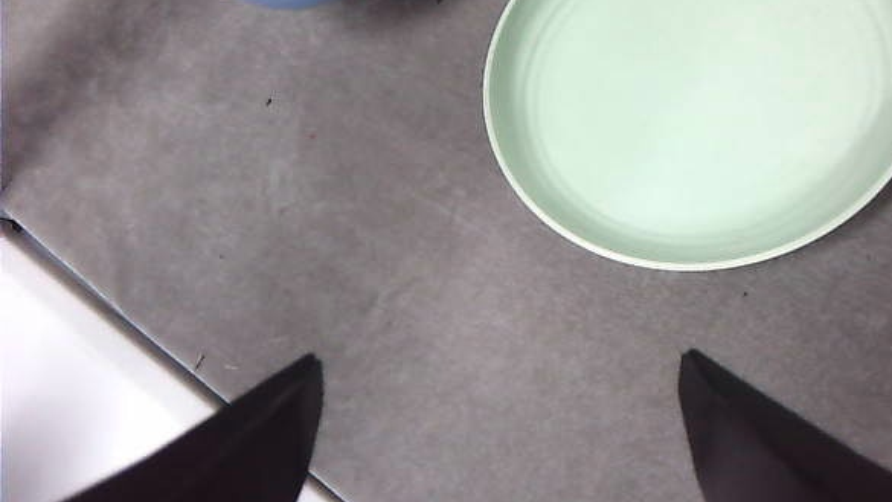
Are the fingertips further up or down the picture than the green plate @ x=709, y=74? Down
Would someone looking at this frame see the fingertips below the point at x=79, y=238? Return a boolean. True
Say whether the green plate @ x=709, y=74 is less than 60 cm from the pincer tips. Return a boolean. True
